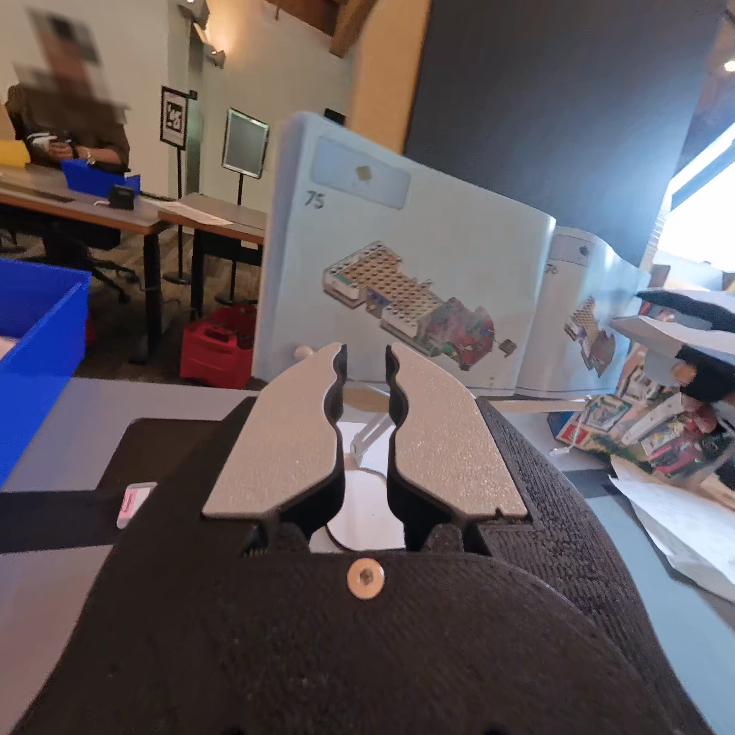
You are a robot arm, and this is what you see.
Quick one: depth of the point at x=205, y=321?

145.0 cm

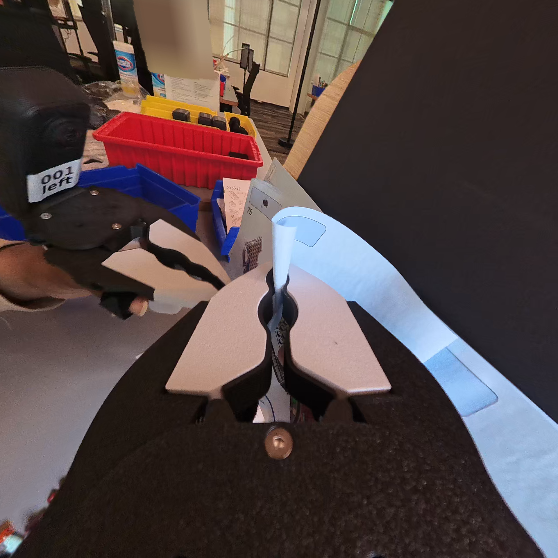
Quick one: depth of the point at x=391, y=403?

6.1 cm

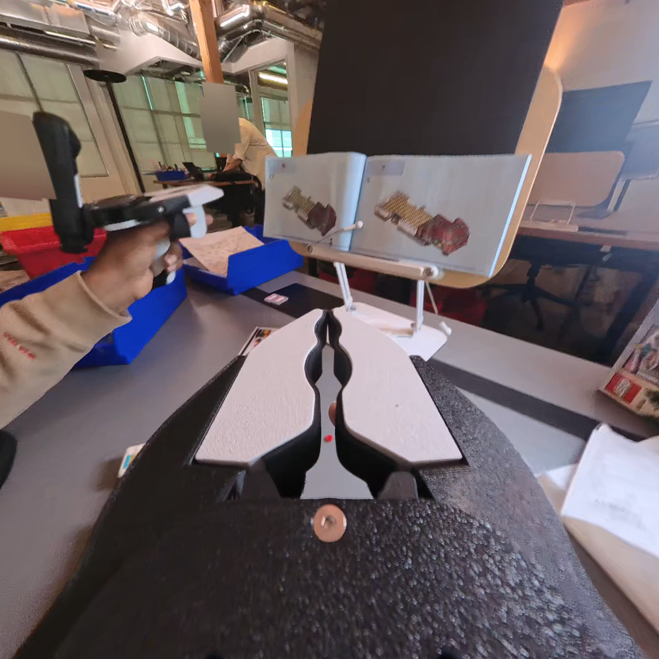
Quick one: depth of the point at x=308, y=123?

42.3 cm

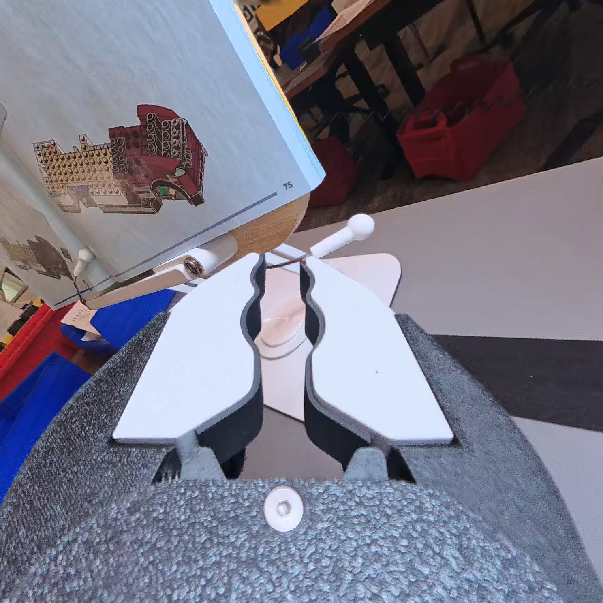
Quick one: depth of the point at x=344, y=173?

186.6 cm

